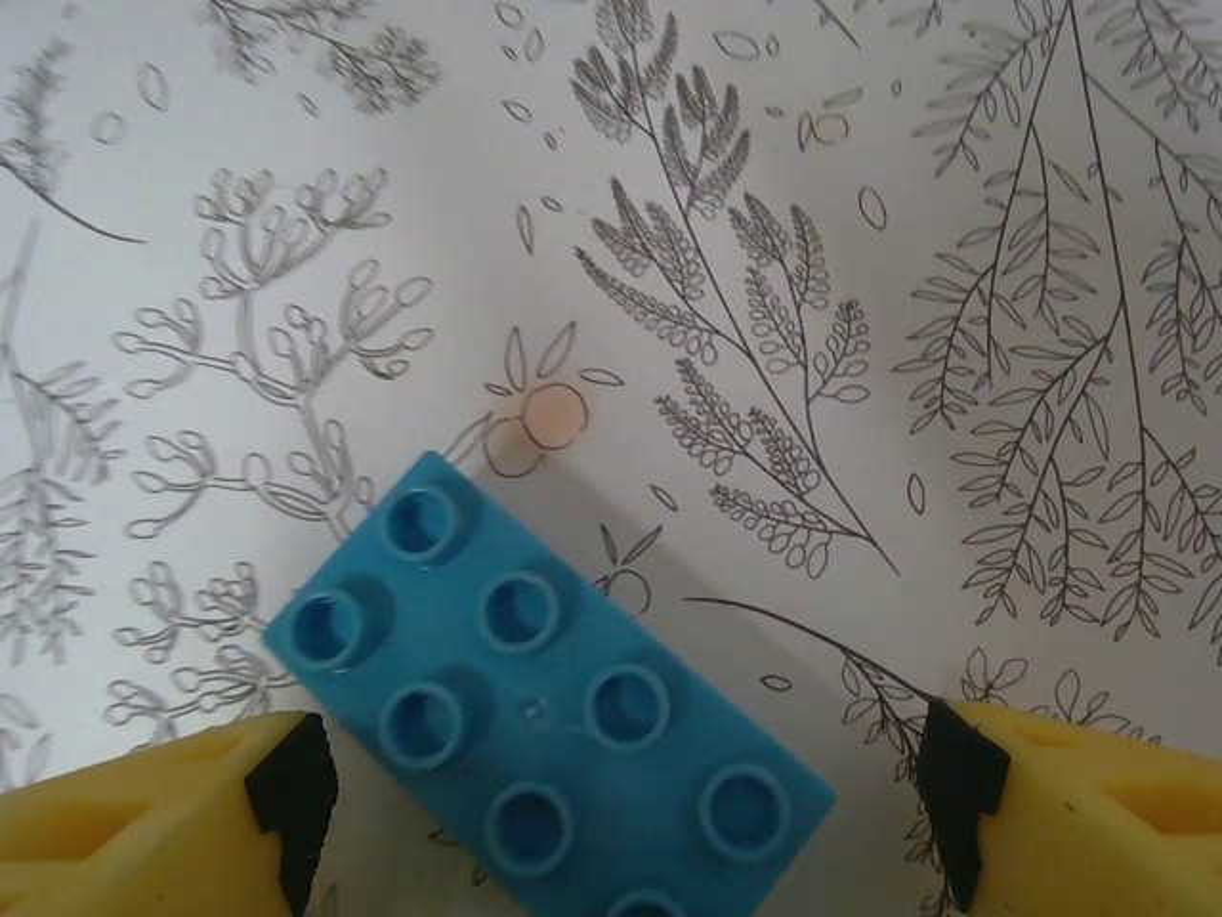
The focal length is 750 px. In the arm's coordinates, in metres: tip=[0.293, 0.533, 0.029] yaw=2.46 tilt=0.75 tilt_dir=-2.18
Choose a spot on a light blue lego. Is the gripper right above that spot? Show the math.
Light blue lego: at (545, 734)
Spot straight below the gripper: (626, 742)
Offset right in the image: about -0.008 m
Offset up in the image: about 0.001 m
Image right, in the arm's axes = (cos(yaw), sin(yaw)) = (cos(2.46), sin(2.46)) = (-0.777, 0.630)
Image up, in the arm's axes = (-sin(yaw), cos(yaw)) = (-0.630, -0.777)
Move = offset right * image right + offset up * image up = -0.008 * (-0.777, 0.630) + 0.001 * (-0.630, -0.777) = (0.006, -0.006) m
New position = tip + move = (0.293, 0.533) + (0.006, -0.006) = (0.299, 0.527) m
Distance to move = sqrt(0.006^2 + (-0.006)^2) = 0.008 m
Lined up (within 0.02 m)? 0.008 < 0.02, so yes
